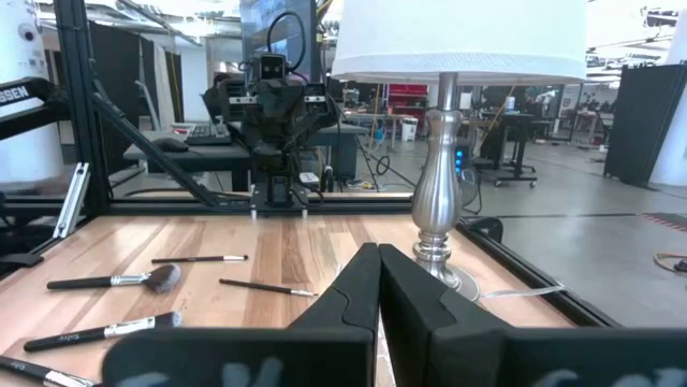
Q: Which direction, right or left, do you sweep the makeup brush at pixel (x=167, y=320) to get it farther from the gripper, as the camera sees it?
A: left
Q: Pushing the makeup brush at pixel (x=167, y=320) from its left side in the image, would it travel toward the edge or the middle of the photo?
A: the middle
